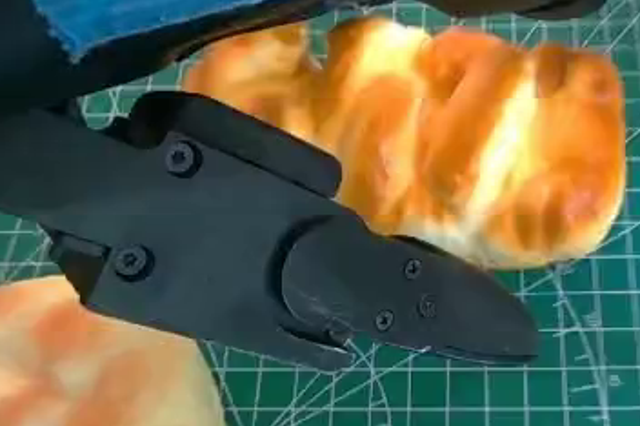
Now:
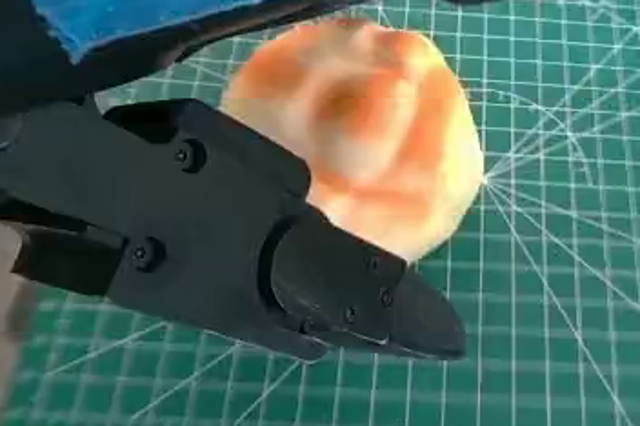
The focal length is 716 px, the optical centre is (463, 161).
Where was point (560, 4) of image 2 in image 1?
hidden
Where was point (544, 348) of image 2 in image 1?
out of view
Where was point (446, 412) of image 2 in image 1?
out of view
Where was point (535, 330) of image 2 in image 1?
out of view
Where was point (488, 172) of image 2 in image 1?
out of view
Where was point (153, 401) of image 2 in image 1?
out of view
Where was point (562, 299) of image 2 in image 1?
out of view
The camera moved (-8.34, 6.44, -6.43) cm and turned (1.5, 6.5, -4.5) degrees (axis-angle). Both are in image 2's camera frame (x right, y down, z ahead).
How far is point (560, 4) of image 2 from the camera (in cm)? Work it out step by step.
Match in image 1: hidden, so can't triangulate
Depth by eye ≈ 26.9 cm
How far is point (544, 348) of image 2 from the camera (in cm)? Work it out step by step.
Match in image 1: out of view, so can't triangulate
Depth by eye ≈ 20.5 cm
